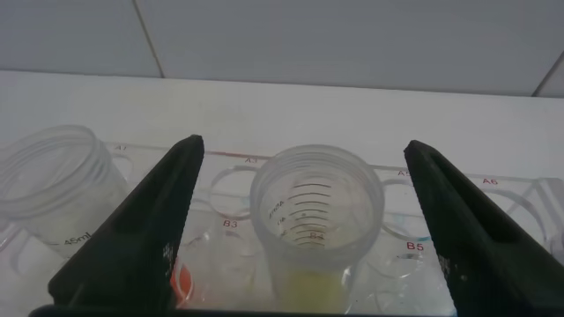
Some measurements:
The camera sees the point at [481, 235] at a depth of 77 mm.
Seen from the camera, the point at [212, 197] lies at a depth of 211 mm.
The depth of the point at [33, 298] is 180 mm.
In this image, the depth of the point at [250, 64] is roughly 297 mm.
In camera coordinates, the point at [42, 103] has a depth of 303 mm.
